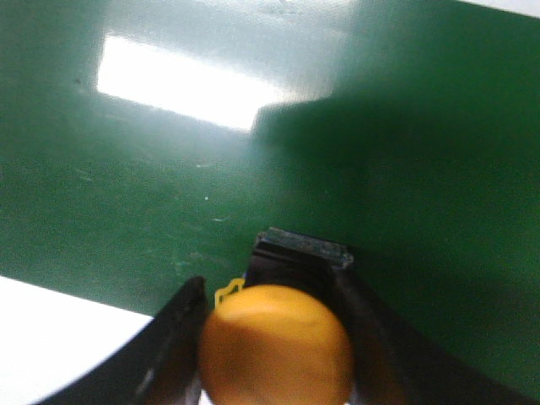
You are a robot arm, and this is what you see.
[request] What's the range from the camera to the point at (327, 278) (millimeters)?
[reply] Approximately 114 mm.
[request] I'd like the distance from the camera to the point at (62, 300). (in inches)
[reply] Approximately 9.8 in.
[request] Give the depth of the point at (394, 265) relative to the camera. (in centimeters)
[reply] Approximately 16.5 cm.
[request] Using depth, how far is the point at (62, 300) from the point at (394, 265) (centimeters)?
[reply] Approximately 19.4 cm.
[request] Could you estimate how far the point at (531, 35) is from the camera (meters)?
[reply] Approximately 0.147 m.
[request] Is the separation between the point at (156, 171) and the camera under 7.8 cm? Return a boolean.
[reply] False
